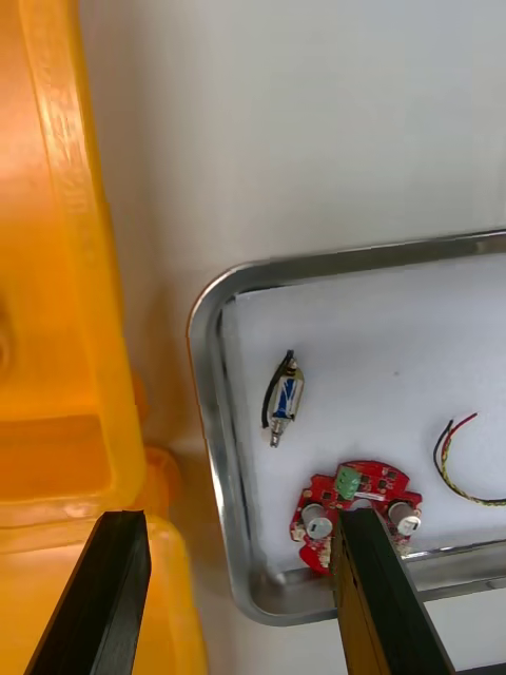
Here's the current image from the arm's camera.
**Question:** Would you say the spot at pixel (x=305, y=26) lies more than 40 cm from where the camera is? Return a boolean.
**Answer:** false

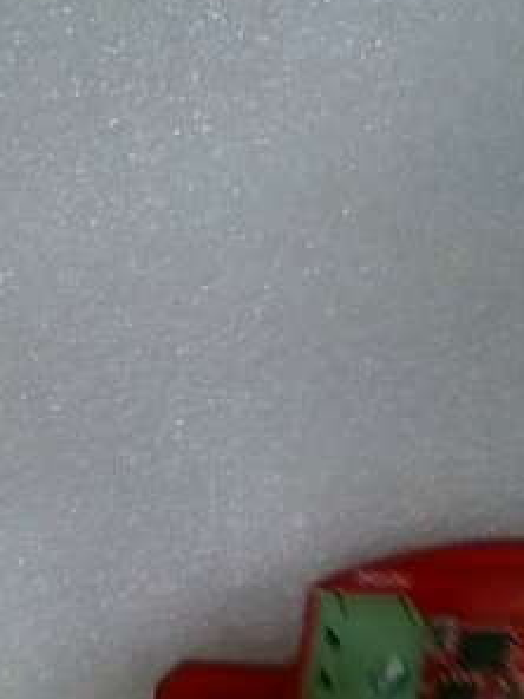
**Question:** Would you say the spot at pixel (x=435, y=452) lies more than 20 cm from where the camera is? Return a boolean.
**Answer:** false

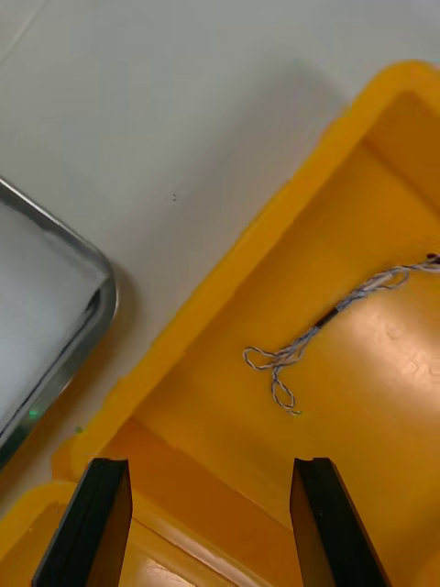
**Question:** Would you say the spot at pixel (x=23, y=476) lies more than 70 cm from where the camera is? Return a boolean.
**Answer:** false

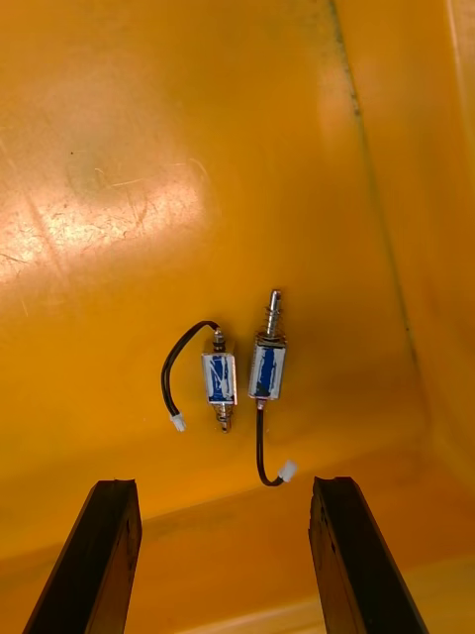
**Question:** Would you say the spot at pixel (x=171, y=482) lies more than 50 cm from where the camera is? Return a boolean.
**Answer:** false

